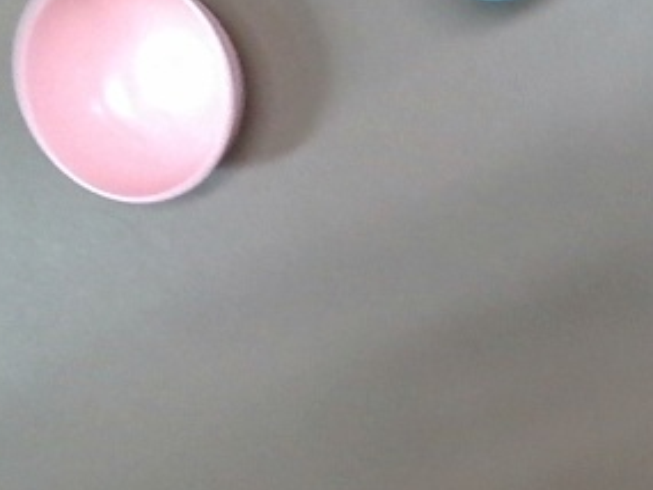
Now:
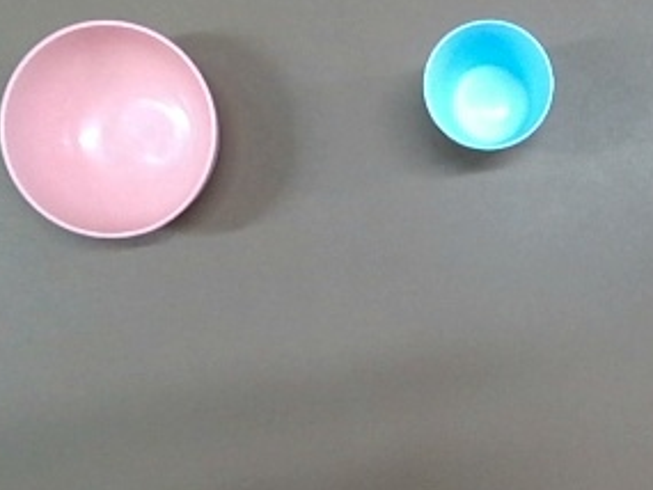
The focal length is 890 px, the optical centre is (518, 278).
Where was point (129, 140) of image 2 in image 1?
[157, 87]
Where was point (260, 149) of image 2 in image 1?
[289, 57]
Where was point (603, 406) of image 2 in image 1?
out of view
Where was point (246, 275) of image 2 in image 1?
[317, 196]
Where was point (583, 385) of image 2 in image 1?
out of view
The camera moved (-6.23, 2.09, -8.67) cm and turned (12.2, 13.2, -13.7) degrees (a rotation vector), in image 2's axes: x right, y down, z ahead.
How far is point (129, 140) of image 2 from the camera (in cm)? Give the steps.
Same point in image 1: (157, 87)
Lens distortion: small
With the camera's turn undone = (157, 87) rotated by (-12.2, -13.2, 13.7) degrees = (-51, 154)
Parallax in x = -51 - 129 = -180 px
Pixels from centre = -51 - 518 = -569 px
Depth = (focal length · move right - pixels from centre · move ahead) / parallax = (890 · (-6.23) - (-569) · (-8.67)) / (-180) = (-5544.7 - 4933.23) / (-180) = -10477.93 / (-180) = 58.2 cm
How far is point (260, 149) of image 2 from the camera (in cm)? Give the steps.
Same point in image 1: (289, 57)
Lens distortion: small
With the camera's turn undone = (289, 57) rotated by (-12.2, -13.2, 13.7) degrees = (108, 165)
Parallax in x = 108 - 260 = -152 px
Pixels from centre = 108 - 518 = -410 px
Depth = (focal length · move right - pixels from centre · move ahead) / parallax = (890 · (-6.23) - (-410) · (-8.67)) / (-152) = (-5544.7 - 3554.7) / (-152) = -9099.4 / (-152) = 59.9 cm
